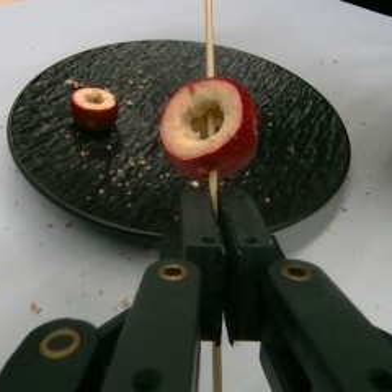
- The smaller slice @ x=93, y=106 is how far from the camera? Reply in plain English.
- Estimated at 8.3 inches.
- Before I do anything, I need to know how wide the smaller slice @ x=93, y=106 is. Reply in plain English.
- The smaller slice @ x=93, y=106: about 1.1 inches.
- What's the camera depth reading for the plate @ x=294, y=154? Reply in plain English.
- Maybe 8.5 inches.
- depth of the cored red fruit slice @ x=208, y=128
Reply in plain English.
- About 3.7 inches.
